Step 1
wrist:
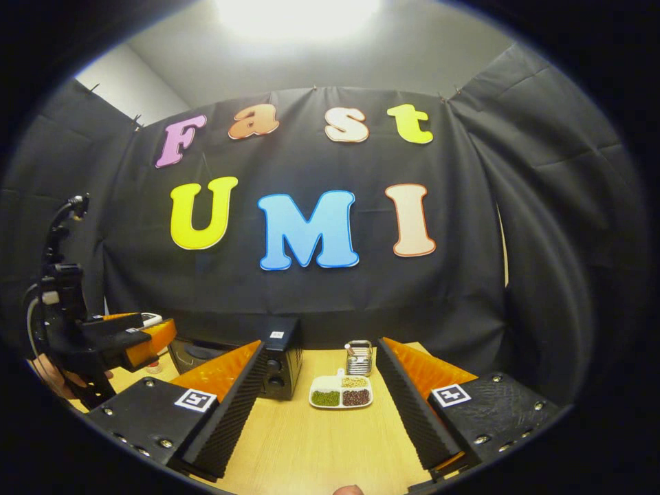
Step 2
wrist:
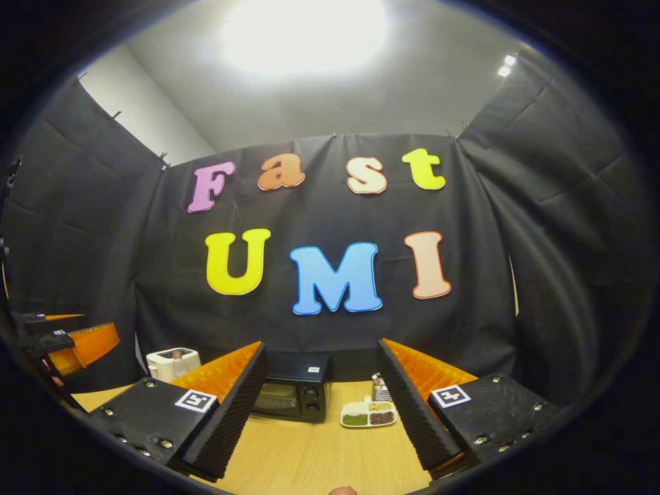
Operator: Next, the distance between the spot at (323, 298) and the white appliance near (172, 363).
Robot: About 60.5cm.
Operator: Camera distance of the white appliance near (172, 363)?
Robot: About 48.5cm from the camera.
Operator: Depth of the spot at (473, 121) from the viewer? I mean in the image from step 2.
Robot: It's roughly 77.6cm from the lens.
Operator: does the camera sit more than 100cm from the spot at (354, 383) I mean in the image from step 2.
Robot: no
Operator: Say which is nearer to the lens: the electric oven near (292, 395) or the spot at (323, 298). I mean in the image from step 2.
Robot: the electric oven near (292, 395)
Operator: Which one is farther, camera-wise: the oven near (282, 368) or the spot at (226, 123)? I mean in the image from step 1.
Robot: The more distant is the spot at (226, 123).
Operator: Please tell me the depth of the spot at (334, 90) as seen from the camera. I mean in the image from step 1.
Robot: Depth: 77.9cm.
